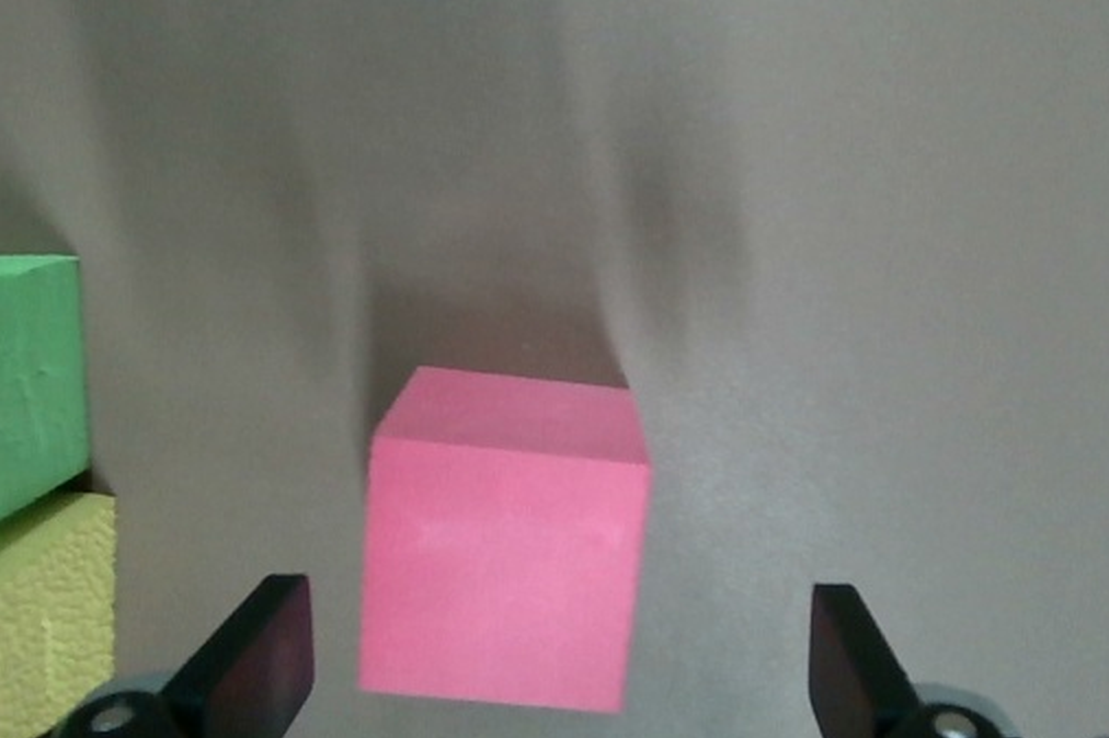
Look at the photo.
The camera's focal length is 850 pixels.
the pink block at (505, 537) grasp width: 5.8cm
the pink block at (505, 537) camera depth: 18.1cm
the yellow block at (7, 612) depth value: 19.2cm
